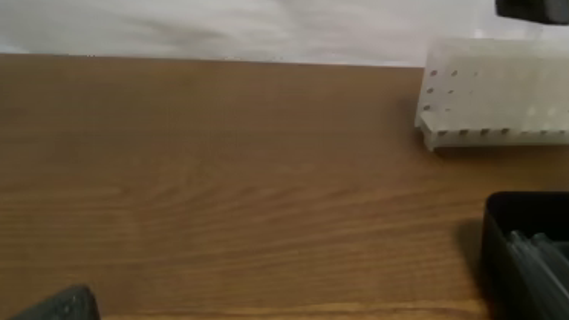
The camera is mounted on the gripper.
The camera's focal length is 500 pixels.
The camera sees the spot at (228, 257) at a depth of 13.7 in.
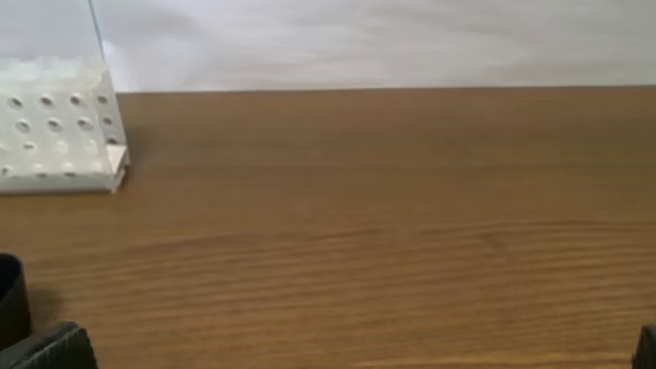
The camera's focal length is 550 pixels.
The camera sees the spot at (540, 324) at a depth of 12.9 in.
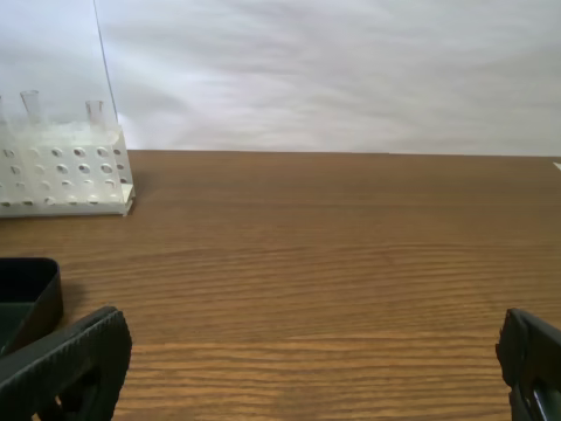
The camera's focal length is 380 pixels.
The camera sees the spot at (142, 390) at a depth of 10.7 in.
